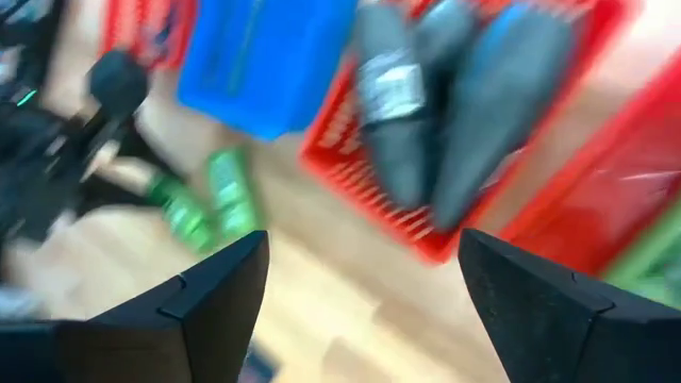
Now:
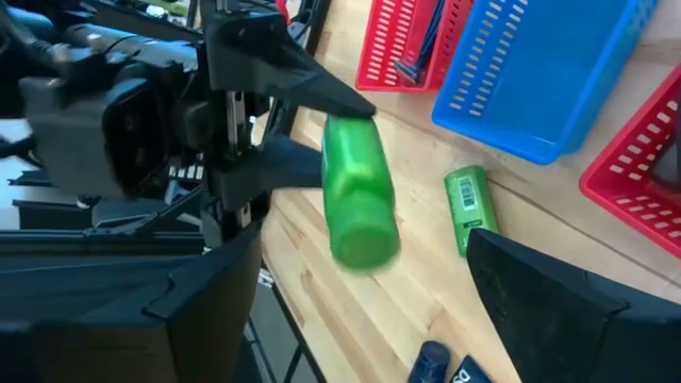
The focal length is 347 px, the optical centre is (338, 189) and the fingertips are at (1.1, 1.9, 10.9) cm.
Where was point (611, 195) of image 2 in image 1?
[323, 169]
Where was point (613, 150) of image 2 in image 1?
[317, 130]
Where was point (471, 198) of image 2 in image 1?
[229, 178]
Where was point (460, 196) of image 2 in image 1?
[216, 177]
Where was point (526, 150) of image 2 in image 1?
[254, 130]
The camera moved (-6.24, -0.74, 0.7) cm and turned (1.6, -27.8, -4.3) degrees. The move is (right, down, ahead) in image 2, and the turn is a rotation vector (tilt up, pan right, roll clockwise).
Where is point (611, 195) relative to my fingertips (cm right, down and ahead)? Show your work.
Same point in image 1: (323, 169)
Lens distortion: small
Without the rotation = (323, 169) rotated by (-1.6, 27.8, 4.3) degrees = (503, 183)
Parallax in x = 503 - 611 = -108 px
Pixels from centre = 503 - 338 = 165 px
Depth = (focal length * move right - pixels from centre * move ahead) / parallax = (347 * (-6.24) - 165 * 0.7) / (-108) = (-2165.28 - 115.5) / (-108) = -2280.78 / (-108) = 21.1 cm
Right of the camera ~ 16.8 cm
Down from the camera ~ 0.3 cm
Offset = (right, down, depth) - fingertips = (16.8, 0.3, 21.1) - (1.1, 1.9, 10.9) = (15.7, -1.6, 10.2) cm
Between the fingers? no
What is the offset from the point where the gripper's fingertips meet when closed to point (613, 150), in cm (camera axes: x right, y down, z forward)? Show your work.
Same point in image 1: (317, 130)
Lens distortion: small
Without the rotation = (317, 130) rotated by (-1.6, 27.8, 4.3) degrees = (499, 140)
Parallax in x = 499 - 613 = -114 px
Pixels from centre = 499 - 338 = 161 px
Depth = (focal length * move right - pixels from centre * move ahead) / parallax = (347 * (-6.24) - 161 * 0.7) / (-114) = (-2165.28 - 112.7) / (-114) = -2277.98 / (-114) = 20.0 cm
Right of the camera ~ 16.1 cm
Down from the camera ~ -2.3 cm
Offset = (right, down, depth) - fingertips = (16.1, -2.3, 20.0) - (1.1, 1.9, 10.9) = (15.0, -4.2, 9.1) cm
Between the fingers? no
